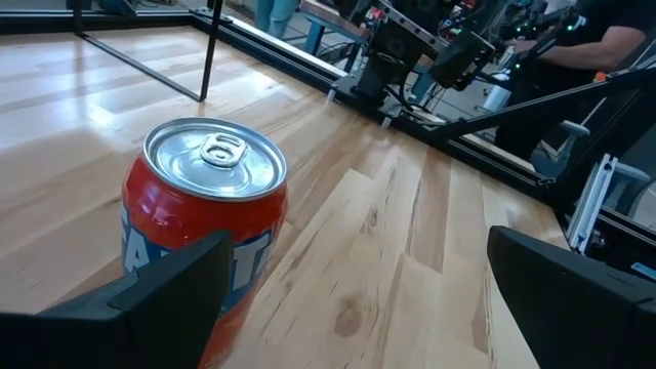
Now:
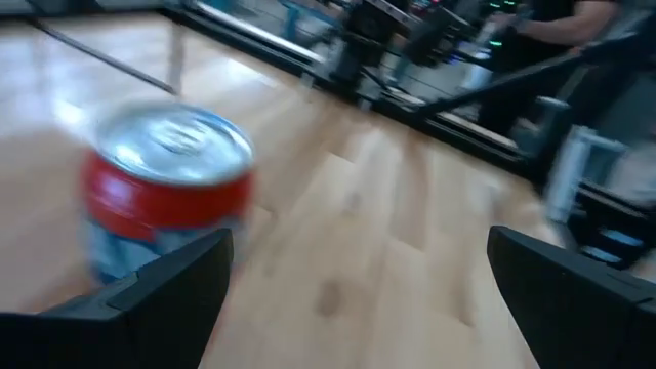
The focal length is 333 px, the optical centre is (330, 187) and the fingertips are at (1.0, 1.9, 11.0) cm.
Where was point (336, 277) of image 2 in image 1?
[352, 295]
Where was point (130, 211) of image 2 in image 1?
[169, 222]
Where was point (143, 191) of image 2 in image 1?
[183, 203]
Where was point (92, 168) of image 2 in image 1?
[138, 177]
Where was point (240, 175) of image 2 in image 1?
[274, 192]
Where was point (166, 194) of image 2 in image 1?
[204, 207]
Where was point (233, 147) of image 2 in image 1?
[268, 163]
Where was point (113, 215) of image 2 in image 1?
[153, 225]
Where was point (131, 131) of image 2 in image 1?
[176, 143]
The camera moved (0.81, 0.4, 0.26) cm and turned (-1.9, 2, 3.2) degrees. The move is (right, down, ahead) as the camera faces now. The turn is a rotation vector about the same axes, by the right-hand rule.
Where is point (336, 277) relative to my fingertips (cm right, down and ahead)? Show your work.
Match in image 1: (352, 295)
Lens distortion: small, but the parallax is too slight for a reliable depth
Depth ≈ 26.3 cm
Right of the camera = (x − centre x) × depth ÷ focal length = (336 − 330) × 26.3 ÷ 333 = 0.5 cm
Down from the camera = (y − centre y) × depth ÷ focal length = (277 − 187) × 26.3 ÷ 333 = 7.1 cm
From the fingertips = (right, down, depth) − fingertips = (0.5, 7.1, 26.3) − (1.0, 1.9, 11.0) = (-0.5, 5.2, 15.3) cm
Between the fingers? no
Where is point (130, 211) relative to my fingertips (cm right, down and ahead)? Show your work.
Match in image 1: (169, 222)
Lens distortion: small
Without the rotation = (169, 222) rotated by (1.9, -2, -3.2) degrees = (157, 221)
Disparity in x = 157 − 130 = 27 px
Pixels from centre = 157 − 330 = -173 px
Depth = (focal length × move right − pixels from centre × move ahead) ÷ disparity = (333 × 0.81 − (-173) × 0.26) ÷ 27 = (269.73 − (-44.98)) ÷ 27 = 314.71 ÷ 27 = 11.7 cm
Right of the camera = (x − centre x) × depth ÷ focal length = (130 − 330) × 11.7 ÷ 333 = -7.0 cm
Down from the camera = (y − centre y) × depth ÷ focal length = (211 − 187) × 11.7 ÷ 333 = 0.8 cm
From the fingertips = (right, down, depth) − fingertips = (-7.0, 0.8, 11.7) − (1.0, 1.9, 11.0) = (-8.0, -1.1, 0.7) cm
Between the fingers? no
